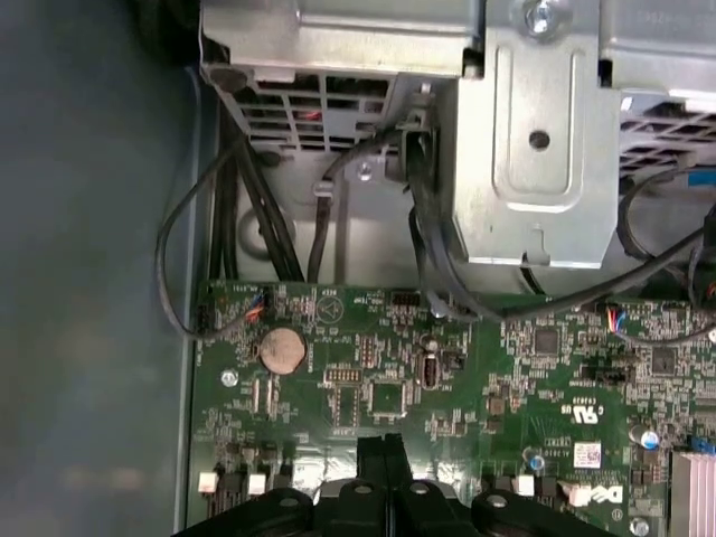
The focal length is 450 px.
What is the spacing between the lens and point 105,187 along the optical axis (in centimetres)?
12.2

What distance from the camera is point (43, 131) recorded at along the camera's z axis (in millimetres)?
94

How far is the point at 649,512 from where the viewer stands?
208 mm

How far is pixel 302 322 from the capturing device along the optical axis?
0.203 meters

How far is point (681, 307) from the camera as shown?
8.33 inches

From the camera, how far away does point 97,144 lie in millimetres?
117

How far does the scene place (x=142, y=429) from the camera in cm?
15.4

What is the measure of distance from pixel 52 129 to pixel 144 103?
0.052 meters

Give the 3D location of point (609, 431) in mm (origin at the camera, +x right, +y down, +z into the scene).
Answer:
(120, 75, 208)

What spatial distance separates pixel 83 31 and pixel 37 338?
0.247 ft

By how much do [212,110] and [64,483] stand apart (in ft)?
0.511

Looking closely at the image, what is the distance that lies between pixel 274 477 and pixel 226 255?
0.341 feet

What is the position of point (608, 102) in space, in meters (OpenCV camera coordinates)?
(0.073, -0.049, 0.127)

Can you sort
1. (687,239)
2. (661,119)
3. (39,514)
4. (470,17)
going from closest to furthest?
(39,514) → (470,17) → (661,119) → (687,239)

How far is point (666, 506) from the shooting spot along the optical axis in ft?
0.685

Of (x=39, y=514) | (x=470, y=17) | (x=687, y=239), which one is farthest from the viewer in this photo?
(x=687, y=239)

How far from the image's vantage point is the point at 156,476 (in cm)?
16.9

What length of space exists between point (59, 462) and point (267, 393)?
0.337 ft

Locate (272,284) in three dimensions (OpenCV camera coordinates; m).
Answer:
(-0.038, 0.005, 0.203)

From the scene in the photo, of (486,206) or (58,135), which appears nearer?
(58,135)

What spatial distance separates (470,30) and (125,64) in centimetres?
10.1

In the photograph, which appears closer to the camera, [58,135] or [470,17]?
[58,135]
